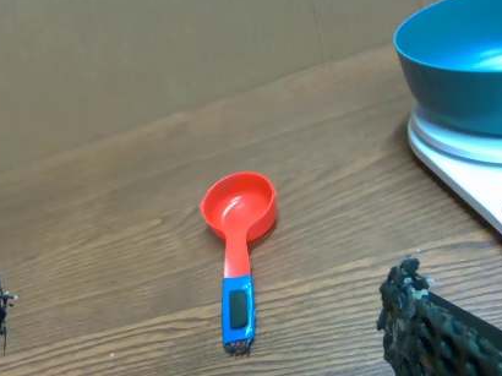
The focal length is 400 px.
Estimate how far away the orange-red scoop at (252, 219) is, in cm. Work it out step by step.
Real span ≈ 5.2 cm
Opposite edges: (215, 232), (275, 211)
Span in the image = √((275 - 215)² + (232 - 211)²) = 64 px
Depth = focal length × real span / span in the image = 400 × 5.2 / 64 = 32.5 cm
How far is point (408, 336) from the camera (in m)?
0.09
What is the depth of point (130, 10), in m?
0.55
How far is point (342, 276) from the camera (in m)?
0.28
